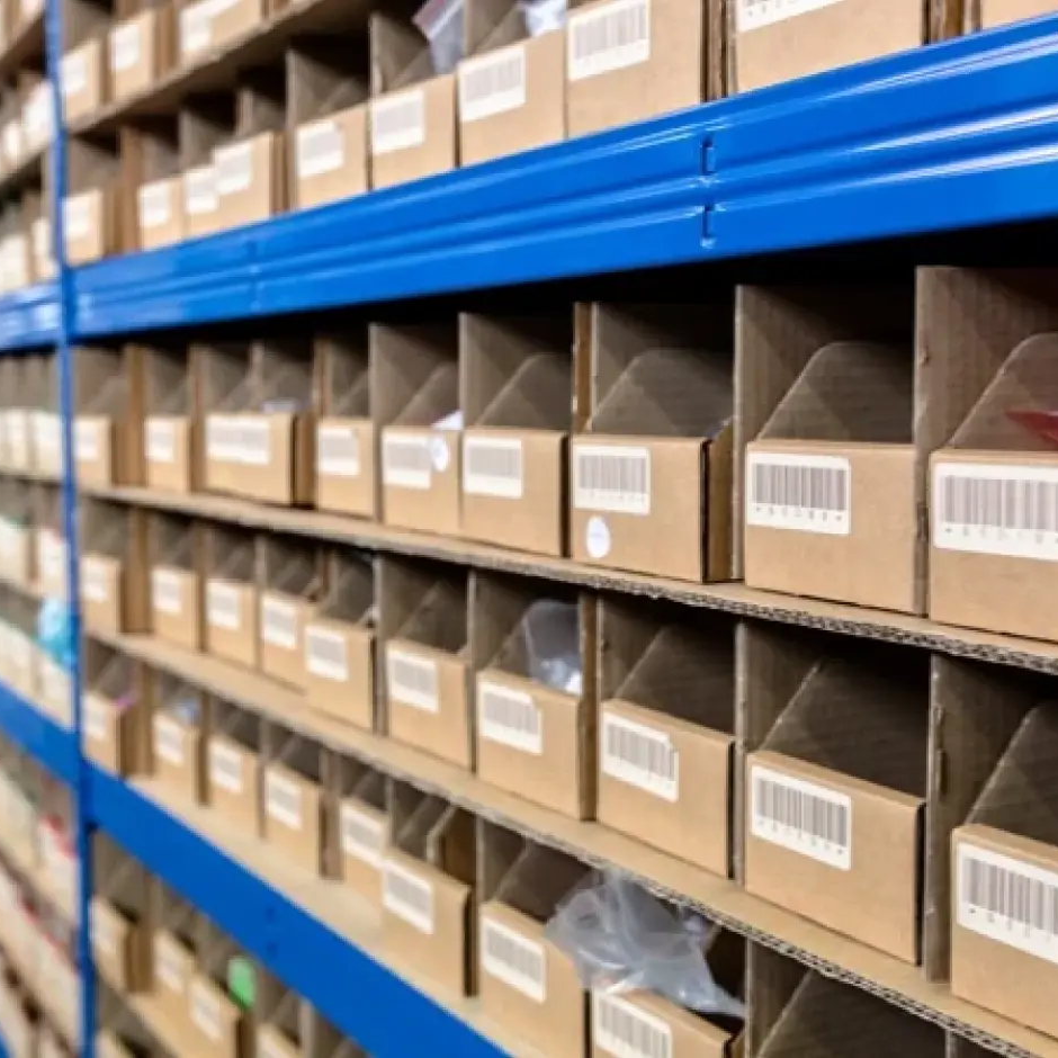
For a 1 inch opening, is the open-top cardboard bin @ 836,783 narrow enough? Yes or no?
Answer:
No
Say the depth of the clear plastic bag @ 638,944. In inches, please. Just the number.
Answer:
51.4
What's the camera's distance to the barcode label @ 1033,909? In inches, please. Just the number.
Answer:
40.2
